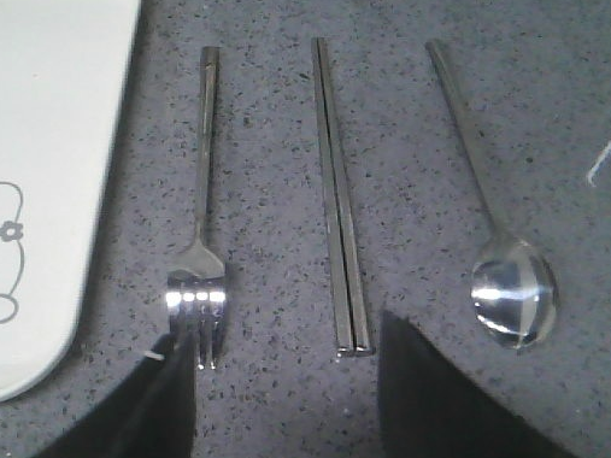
**Question:** How far is the spot at pixel (276, 389) from me, looking through this camera (inches)? Just the number.
**Answer:** 9.3

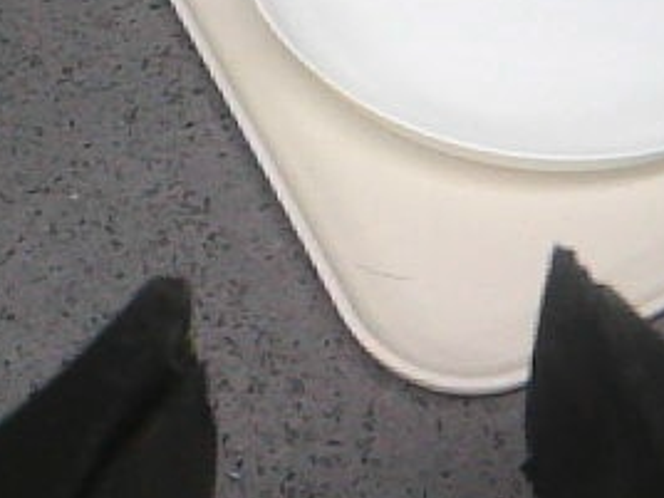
**Question:** How far is the spot at pixel (8, 320) from me, looking through this camera (inches)? Just the number.
**Answer:** 12.0

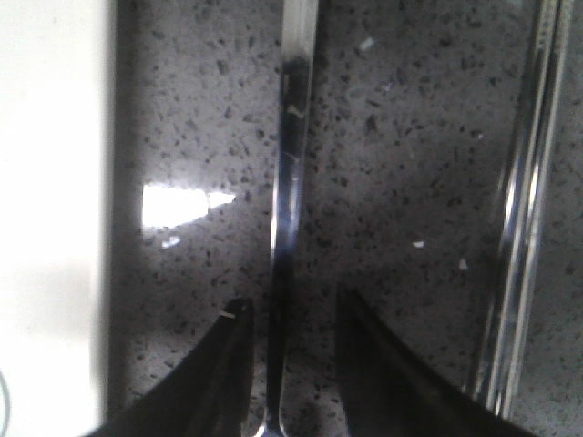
**Question:** How far is the spot at pixel (463, 420) from me, looking through this camera (inches)? Just the number.
**Answer:** 2.5

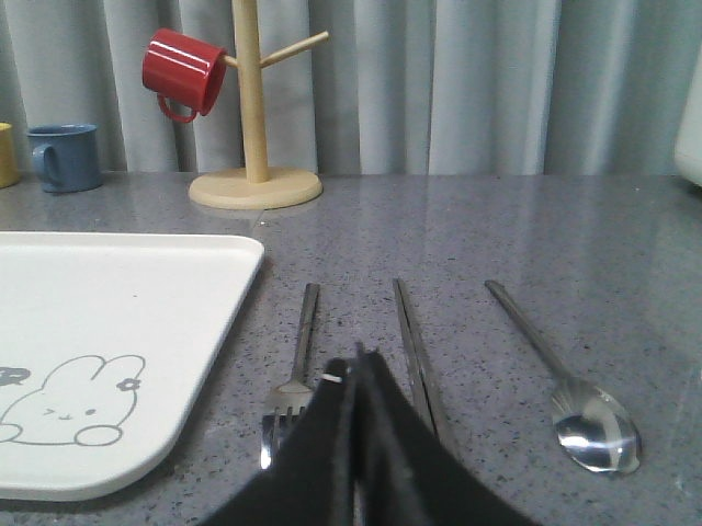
**Question:** How far is the spot at pixel (642, 96) from me, looking through this camera (inches)? Just the number.
**Answer:** 26.6

